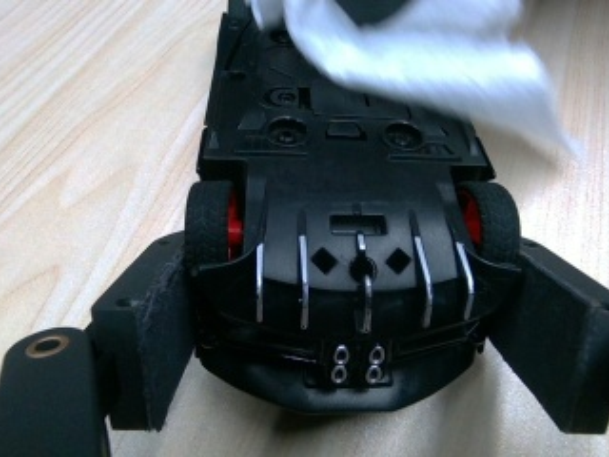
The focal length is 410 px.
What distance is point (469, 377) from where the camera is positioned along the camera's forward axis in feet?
0.339

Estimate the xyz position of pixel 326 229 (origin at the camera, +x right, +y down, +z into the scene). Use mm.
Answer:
(4, 0, 73)

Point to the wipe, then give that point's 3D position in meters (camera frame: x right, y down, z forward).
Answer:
[434, 58], at (0.032, -0.042, 0.100)

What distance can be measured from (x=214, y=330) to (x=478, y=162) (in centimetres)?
6.2

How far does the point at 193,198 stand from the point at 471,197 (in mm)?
52

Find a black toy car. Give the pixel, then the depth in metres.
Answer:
[349, 237], 0.072 metres

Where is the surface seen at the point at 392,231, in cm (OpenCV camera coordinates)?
(1.6, 0.0, 7.3)

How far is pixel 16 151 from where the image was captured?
0.153 metres

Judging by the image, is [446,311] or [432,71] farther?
[432,71]

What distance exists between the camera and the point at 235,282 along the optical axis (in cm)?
7.0

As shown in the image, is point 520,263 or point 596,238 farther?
point 596,238

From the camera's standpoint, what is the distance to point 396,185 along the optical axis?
7.9cm

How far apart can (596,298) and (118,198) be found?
133mm

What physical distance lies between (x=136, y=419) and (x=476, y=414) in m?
0.078

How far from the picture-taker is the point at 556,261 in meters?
0.074

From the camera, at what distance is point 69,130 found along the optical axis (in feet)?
0.515

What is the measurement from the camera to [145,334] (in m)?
0.060

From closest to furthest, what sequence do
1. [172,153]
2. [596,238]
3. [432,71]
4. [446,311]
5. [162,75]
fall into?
[446,311]
[432,71]
[596,238]
[172,153]
[162,75]

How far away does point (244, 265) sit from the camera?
0.229ft
